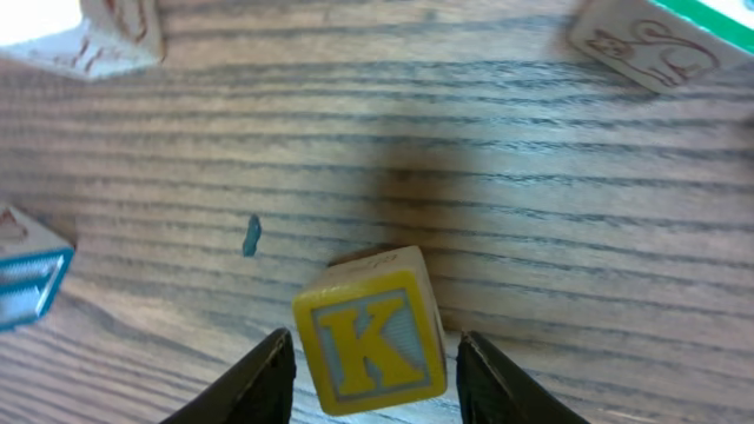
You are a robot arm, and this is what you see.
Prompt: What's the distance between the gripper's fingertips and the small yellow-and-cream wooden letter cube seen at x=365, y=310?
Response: I estimate 0.015 m.

